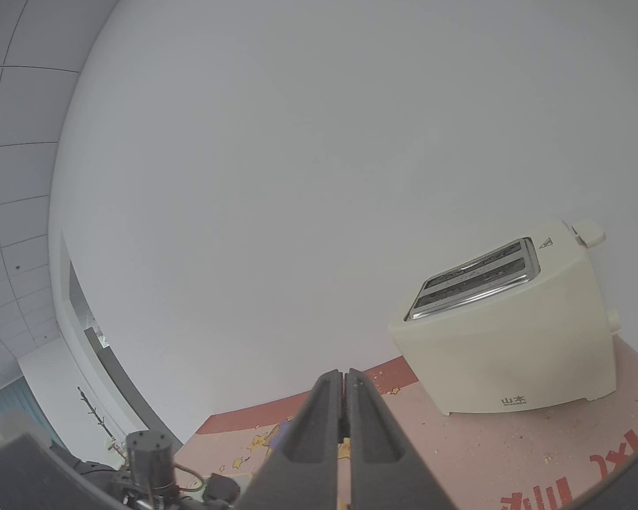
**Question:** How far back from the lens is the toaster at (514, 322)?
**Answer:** Roughly 14.3 centimetres

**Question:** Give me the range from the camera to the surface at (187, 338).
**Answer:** Roughly 72.5 centimetres

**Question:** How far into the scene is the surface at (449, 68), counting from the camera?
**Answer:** Roughly 27.5 centimetres

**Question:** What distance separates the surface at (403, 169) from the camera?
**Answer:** Roughly 35.3 centimetres

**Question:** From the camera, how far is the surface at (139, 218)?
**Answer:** Roughly 67.8 centimetres

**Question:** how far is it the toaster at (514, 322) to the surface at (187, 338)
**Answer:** Roughly 88.7 centimetres

